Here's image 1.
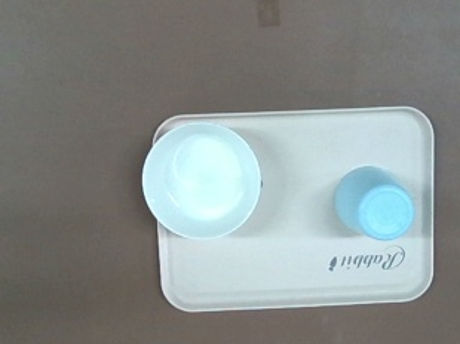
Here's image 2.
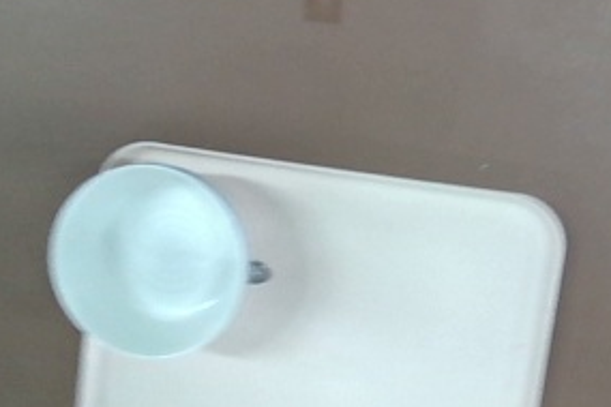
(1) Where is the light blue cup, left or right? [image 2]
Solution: left
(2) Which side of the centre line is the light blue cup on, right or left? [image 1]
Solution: right
